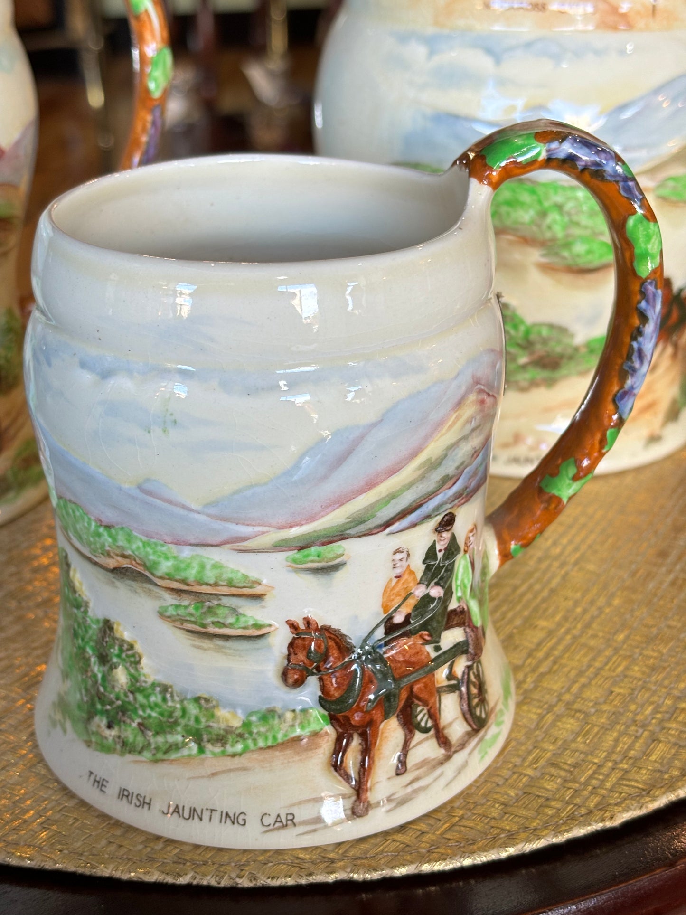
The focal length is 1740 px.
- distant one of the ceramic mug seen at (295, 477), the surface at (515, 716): The surface at (515, 716)
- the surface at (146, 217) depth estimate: 42 cm
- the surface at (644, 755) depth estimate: 41 cm
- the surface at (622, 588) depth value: 47 cm
